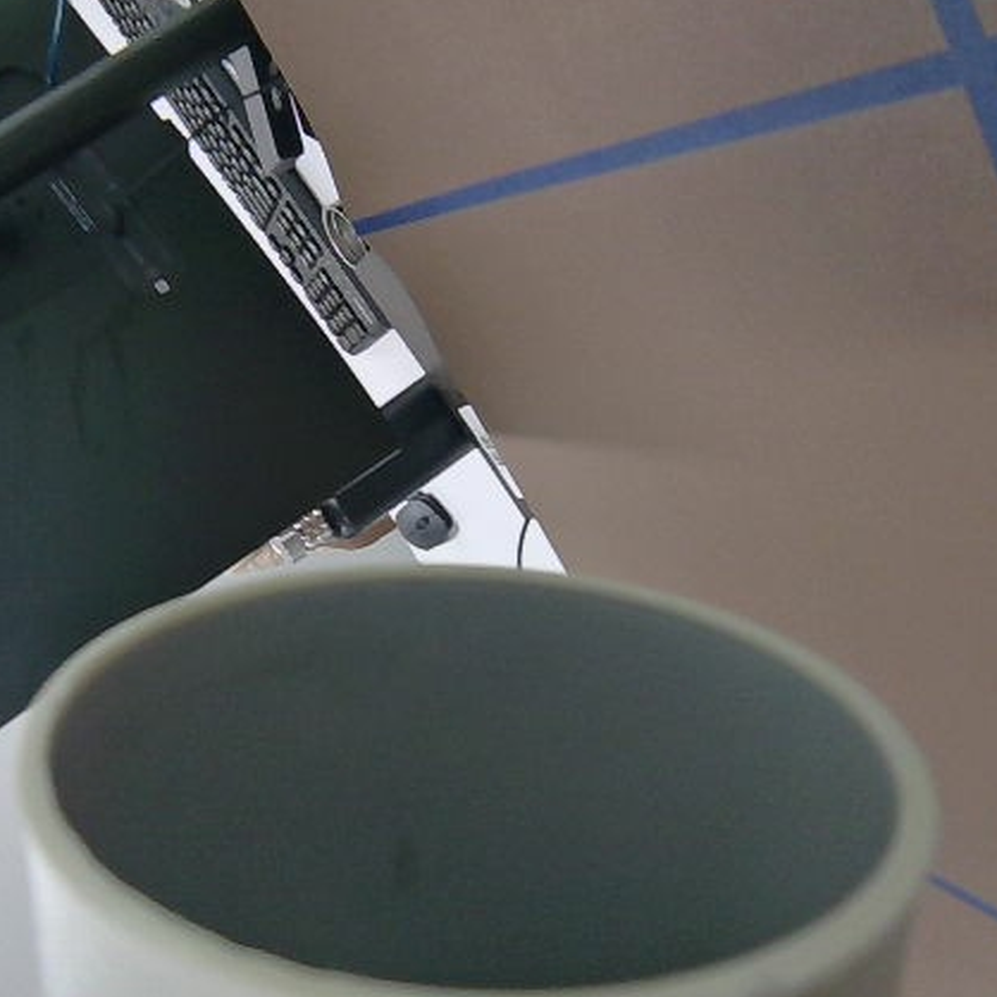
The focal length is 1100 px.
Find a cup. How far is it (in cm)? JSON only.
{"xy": [437, 821], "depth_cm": 14.5}
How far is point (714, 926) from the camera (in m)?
0.134
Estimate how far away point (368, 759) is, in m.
0.143
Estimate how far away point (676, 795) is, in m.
0.136
